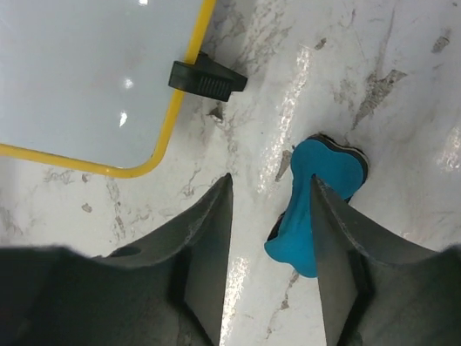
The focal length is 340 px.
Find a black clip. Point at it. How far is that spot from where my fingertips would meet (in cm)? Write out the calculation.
Where the fingertips would meet: pixel (272, 185), depth ≈ 14.9 cm
Black clip: pixel (206, 78), depth ≈ 16.9 cm
Forward = object depth - fingertip depth = 16.9 - 14.9 = 2.0 cm
Right of the fingertips ≈ -3.3 cm
Down from the fingertips ≈ -5.0 cm
Distance = √(forward² + right² + down²) = √(2.0² + (-3.3)² + (-5.0)²) = 6.3 cm
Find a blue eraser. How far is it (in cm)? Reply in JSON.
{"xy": [334, 165], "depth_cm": 16.9}
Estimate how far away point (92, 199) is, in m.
0.266
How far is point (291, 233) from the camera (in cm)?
17.9
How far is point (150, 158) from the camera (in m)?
0.185
